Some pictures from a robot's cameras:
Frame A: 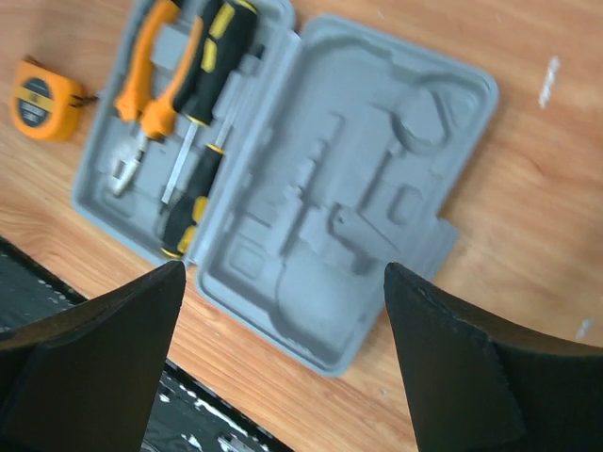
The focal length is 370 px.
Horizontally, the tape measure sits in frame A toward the left.
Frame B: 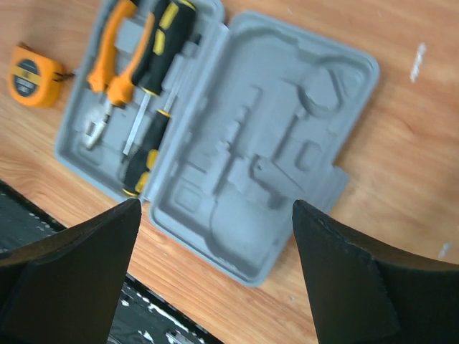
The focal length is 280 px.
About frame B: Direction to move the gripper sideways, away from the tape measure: right.
